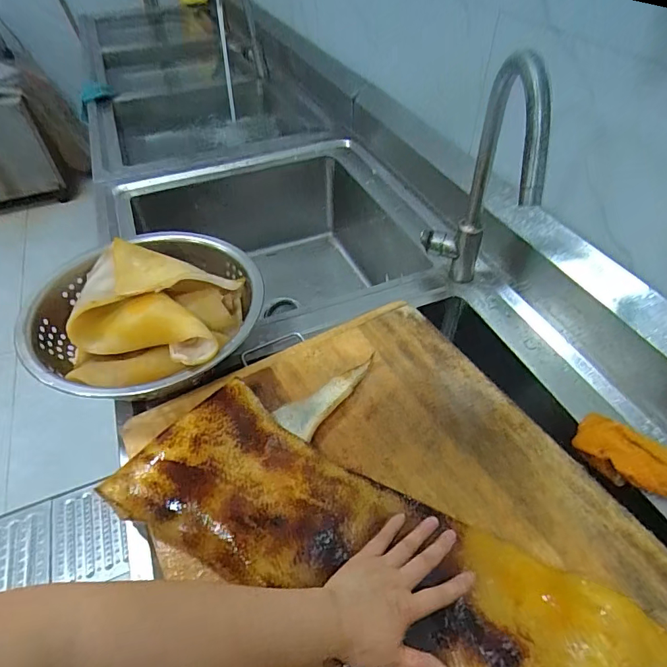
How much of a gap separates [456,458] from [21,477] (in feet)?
5.772

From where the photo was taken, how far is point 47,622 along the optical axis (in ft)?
0.810

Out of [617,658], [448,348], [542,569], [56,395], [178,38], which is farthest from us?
[178,38]

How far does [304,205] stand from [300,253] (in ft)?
0.426

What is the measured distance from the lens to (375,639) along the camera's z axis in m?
0.370

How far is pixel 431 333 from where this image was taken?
657 millimetres

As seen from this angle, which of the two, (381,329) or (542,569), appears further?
(381,329)

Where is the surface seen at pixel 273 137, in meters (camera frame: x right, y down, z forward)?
(-0.172, -0.558, 1.252)

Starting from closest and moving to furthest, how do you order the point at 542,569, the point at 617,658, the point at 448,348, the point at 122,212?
the point at 617,658 < the point at 542,569 < the point at 448,348 < the point at 122,212

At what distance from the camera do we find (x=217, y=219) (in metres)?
1.185

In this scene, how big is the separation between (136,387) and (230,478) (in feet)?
0.546

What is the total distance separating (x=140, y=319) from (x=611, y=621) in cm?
61.0

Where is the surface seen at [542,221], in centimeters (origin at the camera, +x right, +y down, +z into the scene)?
(32.3, -17.4, 68.2)

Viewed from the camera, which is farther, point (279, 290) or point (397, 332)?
point (279, 290)

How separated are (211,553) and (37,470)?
158.0cm

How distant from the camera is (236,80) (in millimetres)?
1556

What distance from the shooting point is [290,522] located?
44.8 centimetres

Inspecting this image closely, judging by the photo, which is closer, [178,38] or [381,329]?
[381,329]

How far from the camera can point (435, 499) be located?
485 mm

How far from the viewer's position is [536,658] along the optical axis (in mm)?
380

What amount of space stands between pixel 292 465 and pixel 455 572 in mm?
196

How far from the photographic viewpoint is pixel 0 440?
167.1cm

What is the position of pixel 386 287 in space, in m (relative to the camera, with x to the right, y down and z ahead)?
(0.093, -0.080, 0.768)
